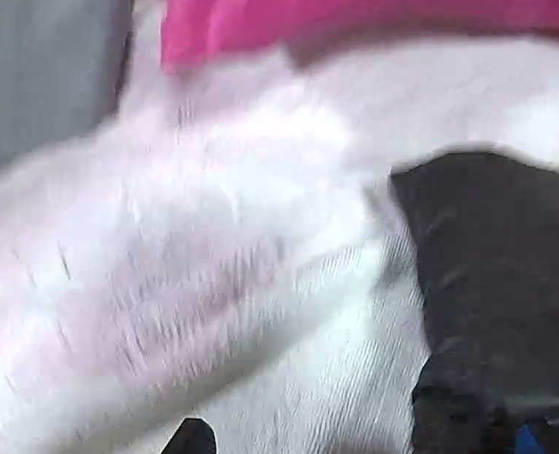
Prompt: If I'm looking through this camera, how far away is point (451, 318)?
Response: 14.1 cm

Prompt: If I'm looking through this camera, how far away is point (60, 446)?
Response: 14.6 cm

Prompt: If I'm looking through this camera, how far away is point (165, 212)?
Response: 24.5 cm

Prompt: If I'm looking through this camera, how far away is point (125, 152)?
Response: 29.0 cm

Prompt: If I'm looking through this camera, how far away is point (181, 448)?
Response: 9.2 cm

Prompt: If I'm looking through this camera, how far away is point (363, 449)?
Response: 15.0 cm

